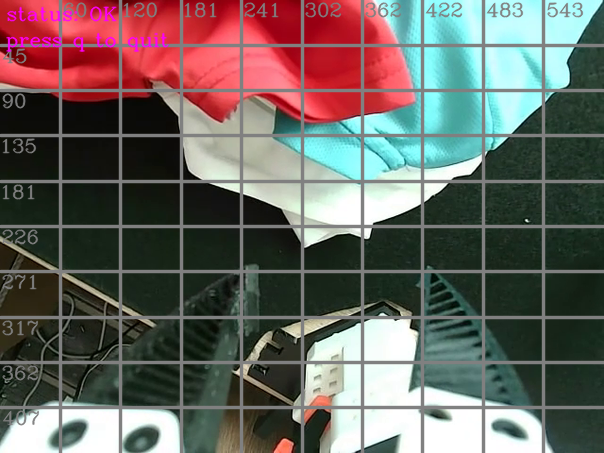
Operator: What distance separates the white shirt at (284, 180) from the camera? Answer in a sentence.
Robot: The camera sees the white shirt at (284, 180) at a depth of 0.191 meters.
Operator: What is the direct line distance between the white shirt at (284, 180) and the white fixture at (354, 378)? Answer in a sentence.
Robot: A string stretched from the white shirt at (284, 180) to the white fixture at (354, 378) would measure 0.101 meters.
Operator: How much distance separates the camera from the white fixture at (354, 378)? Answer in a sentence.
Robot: The distance from the camera to the white fixture at (354, 378) is 0.206 meters.
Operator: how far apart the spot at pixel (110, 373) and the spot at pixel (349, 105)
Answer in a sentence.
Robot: Measured in 3D, the distance from the spot at pixel (110, 373) to the spot at pixel (349, 105) is 0.103 meters.
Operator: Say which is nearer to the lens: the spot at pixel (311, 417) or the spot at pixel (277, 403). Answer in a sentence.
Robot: The nearer to the camera, of the spot at pixel (311, 417) and the spot at pixel (277, 403), is the spot at pixel (311, 417).
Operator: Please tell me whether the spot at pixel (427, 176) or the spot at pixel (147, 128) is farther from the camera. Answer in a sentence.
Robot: Out of the spot at pixel (427, 176) and the spot at pixel (147, 128), the one further from the camera is the spot at pixel (147, 128).
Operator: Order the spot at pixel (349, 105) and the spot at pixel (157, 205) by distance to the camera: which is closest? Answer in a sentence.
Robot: Of the spot at pixel (349, 105) and the spot at pixel (157, 205), the one in front from the camera's view is the spot at pixel (349, 105).
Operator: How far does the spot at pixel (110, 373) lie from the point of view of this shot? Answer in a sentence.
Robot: The depth of the spot at pixel (110, 373) is 0.085 meters.
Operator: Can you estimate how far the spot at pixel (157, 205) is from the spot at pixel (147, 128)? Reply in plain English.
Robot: Straight-line distance, the spot at pixel (147, 128) to the spot at pixel (157, 205): 0.042 meters.
